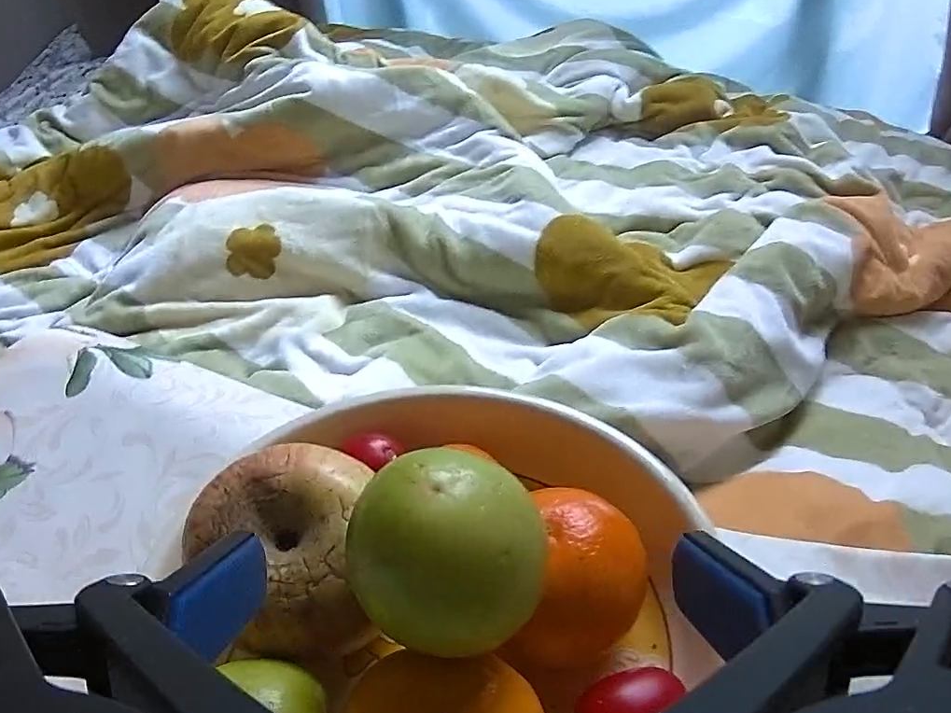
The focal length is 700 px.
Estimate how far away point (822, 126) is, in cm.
83.6
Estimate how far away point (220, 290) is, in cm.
67.6
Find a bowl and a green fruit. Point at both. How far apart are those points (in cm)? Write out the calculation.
Bowl: at (545, 443), depth ~ 25.3 cm
Green fruit: at (446, 540), depth ~ 15.7 cm
Offset in the image plane ~ 3.6 cm
Depth offset = 25.3 - 15.7 = 9.6 cm
Straight-line distance = sqrt(offset in the image plane**2 + depth offset**2) = sqrt(3.6**2 + 9.6**2) = 10.3 cm
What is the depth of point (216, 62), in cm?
90.8
